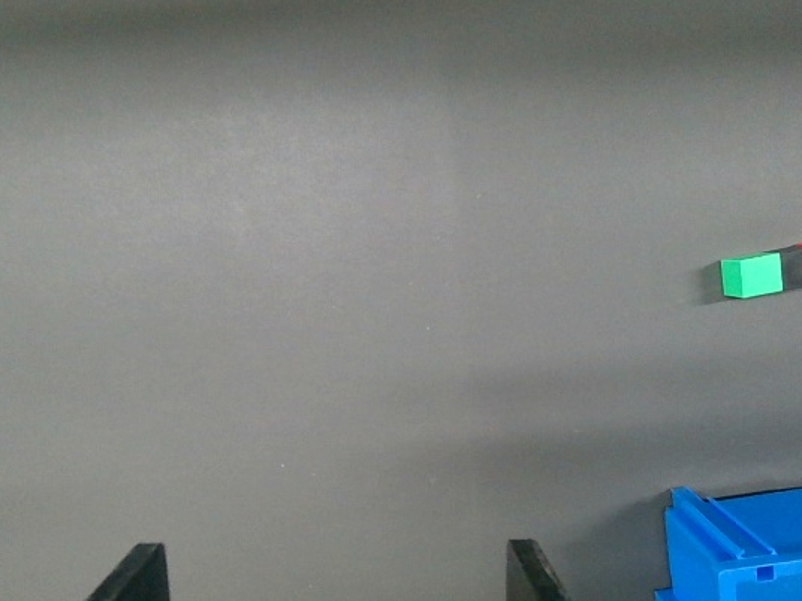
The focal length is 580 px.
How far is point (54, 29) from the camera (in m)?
0.54
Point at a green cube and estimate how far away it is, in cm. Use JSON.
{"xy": [751, 275], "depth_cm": 52.1}
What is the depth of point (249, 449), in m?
0.61
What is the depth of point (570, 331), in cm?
57.3
